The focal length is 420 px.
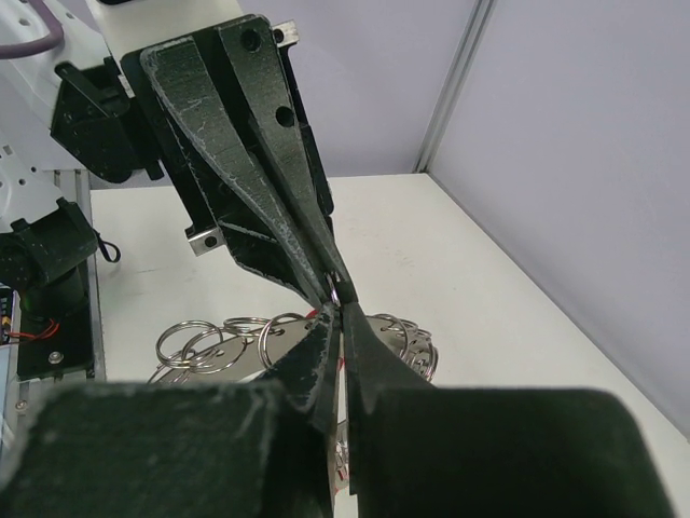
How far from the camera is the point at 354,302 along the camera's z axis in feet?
0.476

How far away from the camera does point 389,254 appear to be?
2.425 ft

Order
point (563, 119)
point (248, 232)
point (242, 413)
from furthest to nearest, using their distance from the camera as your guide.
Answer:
point (563, 119) → point (248, 232) → point (242, 413)

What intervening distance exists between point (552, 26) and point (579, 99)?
139mm

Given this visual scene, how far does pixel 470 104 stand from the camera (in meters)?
0.886

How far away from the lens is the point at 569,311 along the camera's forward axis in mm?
734

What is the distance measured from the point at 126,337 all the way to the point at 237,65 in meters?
0.440

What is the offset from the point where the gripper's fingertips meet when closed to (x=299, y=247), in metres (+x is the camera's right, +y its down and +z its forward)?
(-0.016, -0.023, 0.009)

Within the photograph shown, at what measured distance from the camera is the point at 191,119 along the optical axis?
0.161 metres

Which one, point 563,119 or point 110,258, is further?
point 563,119

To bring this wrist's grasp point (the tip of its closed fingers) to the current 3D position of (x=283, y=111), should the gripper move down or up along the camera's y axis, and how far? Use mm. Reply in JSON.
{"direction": "up", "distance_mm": 79}

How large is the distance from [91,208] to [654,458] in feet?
2.885

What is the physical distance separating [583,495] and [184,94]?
17.3cm

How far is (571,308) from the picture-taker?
0.733m

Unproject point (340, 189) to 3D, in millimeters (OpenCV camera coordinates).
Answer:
(-13, -148, 857)

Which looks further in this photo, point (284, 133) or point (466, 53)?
point (466, 53)

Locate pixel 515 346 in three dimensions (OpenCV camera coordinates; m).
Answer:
(0.259, 0.130, 0.639)

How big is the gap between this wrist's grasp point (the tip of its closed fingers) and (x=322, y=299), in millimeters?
11

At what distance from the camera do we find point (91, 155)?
0.933 ft

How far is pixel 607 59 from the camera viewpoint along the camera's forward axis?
632 millimetres

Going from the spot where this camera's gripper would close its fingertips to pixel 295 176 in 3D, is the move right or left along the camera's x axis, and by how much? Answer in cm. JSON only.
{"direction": "left", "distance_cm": 1.9}

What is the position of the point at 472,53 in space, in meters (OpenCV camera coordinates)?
(0.261, -0.431, 0.862)

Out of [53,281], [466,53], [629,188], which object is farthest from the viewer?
[466,53]

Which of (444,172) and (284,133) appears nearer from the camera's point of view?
(284,133)

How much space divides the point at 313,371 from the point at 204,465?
5.6cm

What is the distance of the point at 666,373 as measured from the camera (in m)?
0.617

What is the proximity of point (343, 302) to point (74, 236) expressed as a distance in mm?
403
